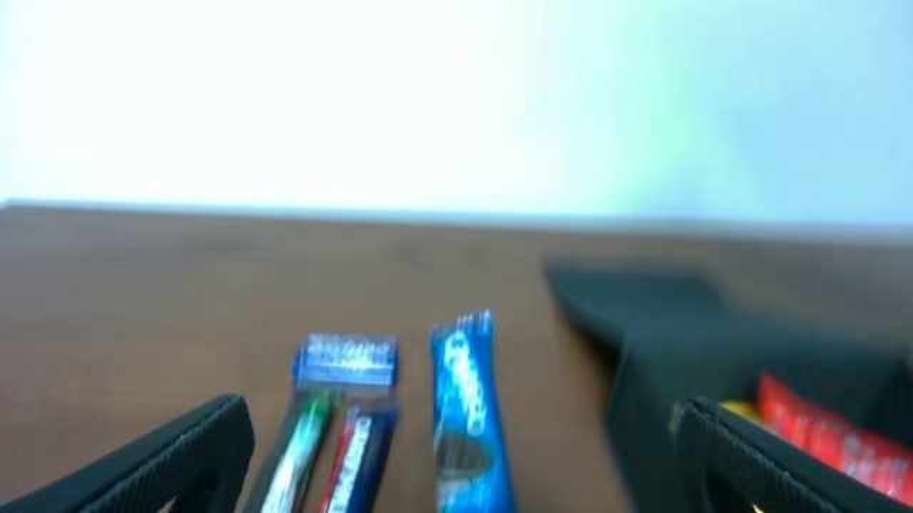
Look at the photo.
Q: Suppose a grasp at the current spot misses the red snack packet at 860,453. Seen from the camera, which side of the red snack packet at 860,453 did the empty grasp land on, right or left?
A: left
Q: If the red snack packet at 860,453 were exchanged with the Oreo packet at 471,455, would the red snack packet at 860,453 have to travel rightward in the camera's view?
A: no
